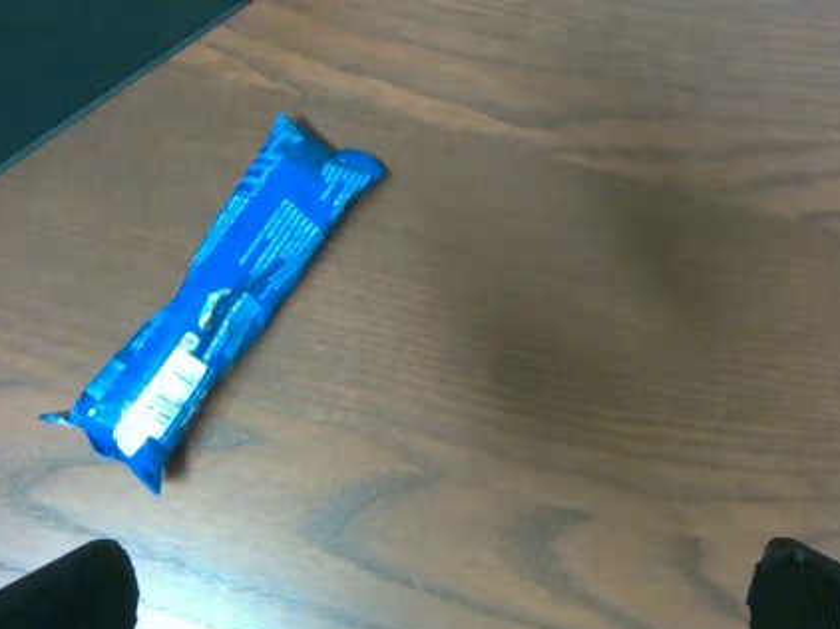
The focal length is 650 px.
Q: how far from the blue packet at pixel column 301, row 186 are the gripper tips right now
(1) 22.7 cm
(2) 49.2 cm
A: (1) 22.7 cm
